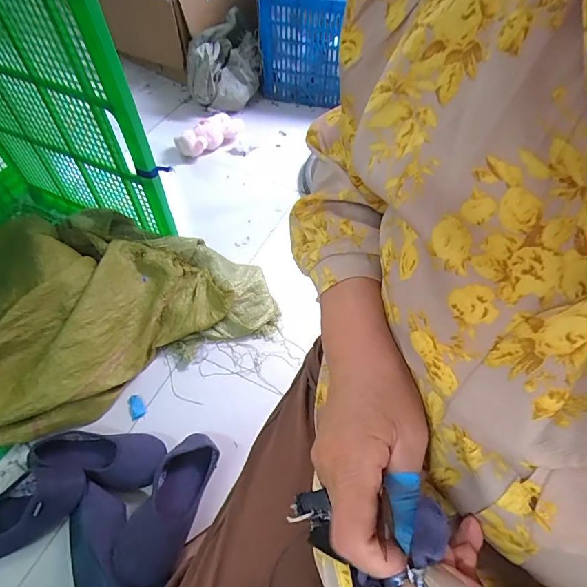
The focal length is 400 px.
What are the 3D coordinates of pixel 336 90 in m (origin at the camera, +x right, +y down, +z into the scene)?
(0.157, -0.739, 1.456)

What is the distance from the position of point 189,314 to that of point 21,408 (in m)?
0.36

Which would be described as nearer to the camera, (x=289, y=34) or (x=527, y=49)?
(x=527, y=49)

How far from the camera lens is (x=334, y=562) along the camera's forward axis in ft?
0.90

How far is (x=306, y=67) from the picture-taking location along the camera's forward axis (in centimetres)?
143.4

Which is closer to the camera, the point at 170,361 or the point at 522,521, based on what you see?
the point at 522,521

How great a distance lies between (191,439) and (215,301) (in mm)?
300

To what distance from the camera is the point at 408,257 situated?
224mm

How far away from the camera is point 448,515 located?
0.25 meters

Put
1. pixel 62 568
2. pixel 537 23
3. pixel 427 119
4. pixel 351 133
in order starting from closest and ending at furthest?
pixel 537 23
pixel 427 119
pixel 351 133
pixel 62 568

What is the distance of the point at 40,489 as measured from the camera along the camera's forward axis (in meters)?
0.67

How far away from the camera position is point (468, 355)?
0.646 feet

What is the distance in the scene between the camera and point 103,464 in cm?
75.1

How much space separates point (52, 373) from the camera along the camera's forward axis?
787 millimetres

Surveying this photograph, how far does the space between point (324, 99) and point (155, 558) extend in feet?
4.84

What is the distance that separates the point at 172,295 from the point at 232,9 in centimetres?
110.0

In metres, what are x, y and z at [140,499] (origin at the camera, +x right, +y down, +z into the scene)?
(-0.290, 0.391, 0.765)

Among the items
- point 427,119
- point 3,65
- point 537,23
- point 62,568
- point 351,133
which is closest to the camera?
point 537,23

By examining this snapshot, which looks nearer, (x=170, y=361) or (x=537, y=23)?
(x=537, y=23)

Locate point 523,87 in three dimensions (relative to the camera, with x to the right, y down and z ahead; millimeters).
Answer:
(97, -87, 168)

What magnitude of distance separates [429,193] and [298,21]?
1406mm

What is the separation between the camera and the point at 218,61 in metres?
1.39

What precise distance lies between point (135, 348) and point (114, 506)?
0.32 meters
